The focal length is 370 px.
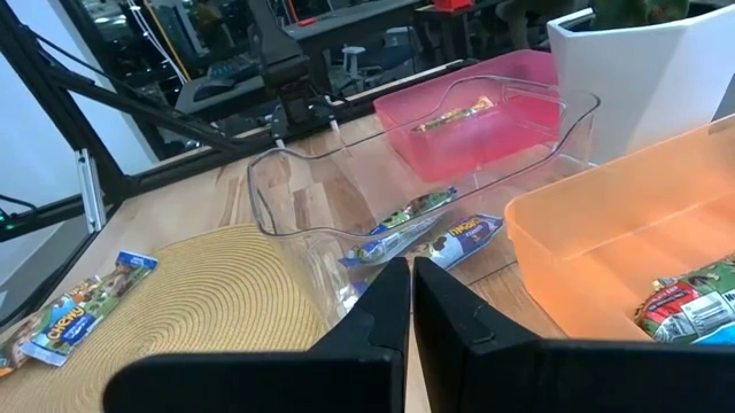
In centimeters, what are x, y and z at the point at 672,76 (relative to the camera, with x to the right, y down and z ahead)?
(22.3, -9.8, 27.2)

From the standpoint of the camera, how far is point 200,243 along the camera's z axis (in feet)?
1.565

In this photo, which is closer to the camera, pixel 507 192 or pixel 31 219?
pixel 507 192

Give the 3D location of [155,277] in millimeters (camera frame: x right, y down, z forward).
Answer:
(-252, 81, 437)

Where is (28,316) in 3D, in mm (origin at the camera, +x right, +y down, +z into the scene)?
(-400, 126, 434)

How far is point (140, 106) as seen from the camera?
0.649 m

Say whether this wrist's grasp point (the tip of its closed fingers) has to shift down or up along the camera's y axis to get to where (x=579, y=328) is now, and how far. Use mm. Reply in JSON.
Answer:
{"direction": "down", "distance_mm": 53}

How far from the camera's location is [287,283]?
361mm

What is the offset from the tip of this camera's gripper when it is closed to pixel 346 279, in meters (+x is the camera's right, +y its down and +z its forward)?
(-0.031, 0.044, 0.223)

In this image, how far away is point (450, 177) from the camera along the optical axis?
45.0cm

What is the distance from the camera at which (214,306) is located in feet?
1.180

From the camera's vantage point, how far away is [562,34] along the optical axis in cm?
30.8

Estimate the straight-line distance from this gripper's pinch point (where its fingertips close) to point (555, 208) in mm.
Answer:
199

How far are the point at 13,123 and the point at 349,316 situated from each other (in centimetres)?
370.3

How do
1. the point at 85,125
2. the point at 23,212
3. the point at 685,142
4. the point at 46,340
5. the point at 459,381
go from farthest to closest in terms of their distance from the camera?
1. the point at 23,212
2. the point at 85,125
3. the point at 46,340
4. the point at 685,142
5. the point at 459,381

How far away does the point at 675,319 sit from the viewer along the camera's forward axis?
0.193m

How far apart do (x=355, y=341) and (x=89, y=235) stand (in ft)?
2.309

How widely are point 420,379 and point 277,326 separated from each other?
0.444ft

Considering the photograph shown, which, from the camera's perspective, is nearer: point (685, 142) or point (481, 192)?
point (685, 142)

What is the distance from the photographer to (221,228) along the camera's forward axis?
1.629 ft

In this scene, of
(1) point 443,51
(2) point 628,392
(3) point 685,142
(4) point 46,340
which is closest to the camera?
(2) point 628,392

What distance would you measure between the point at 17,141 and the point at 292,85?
3154mm

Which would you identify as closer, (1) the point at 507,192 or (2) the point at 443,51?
(1) the point at 507,192

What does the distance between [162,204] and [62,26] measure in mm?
3387

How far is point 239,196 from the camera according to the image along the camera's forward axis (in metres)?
0.575

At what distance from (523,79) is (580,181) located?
37.3 centimetres

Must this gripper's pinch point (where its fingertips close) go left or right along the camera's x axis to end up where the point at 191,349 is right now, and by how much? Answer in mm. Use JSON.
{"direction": "left", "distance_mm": 163}
